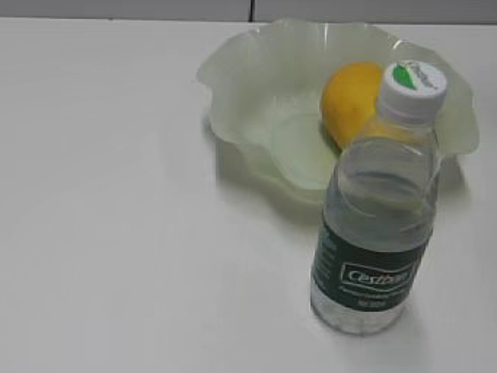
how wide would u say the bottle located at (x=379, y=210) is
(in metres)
The bottle located at (x=379, y=210): about 0.057 metres.
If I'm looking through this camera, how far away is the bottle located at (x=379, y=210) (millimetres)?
That's 374 millimetres.
